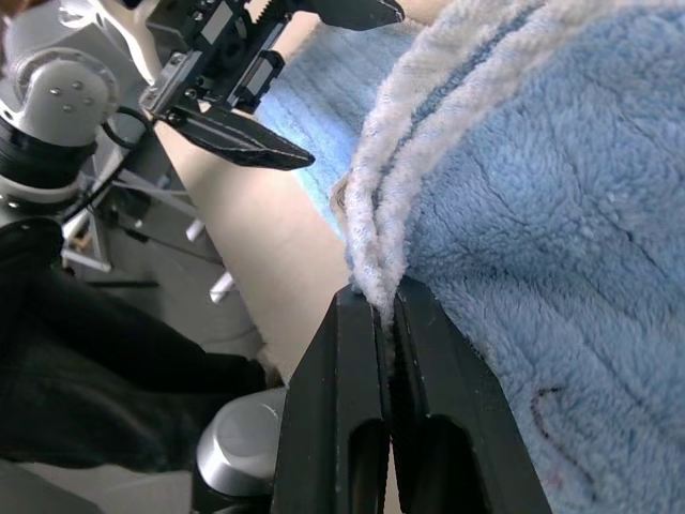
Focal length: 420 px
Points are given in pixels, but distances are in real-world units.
> What is the distance between point column 340, row 115 and point column 644, row 94, measured point to point?
Approximately 194 millimetres
> Guess how far point column 221, row 240 is from the lens.
Approximately 317 millimetres
> From where the camera stands, is point column 107, row 91 or point column 644, row 94 closer?
Point column 644, row 94
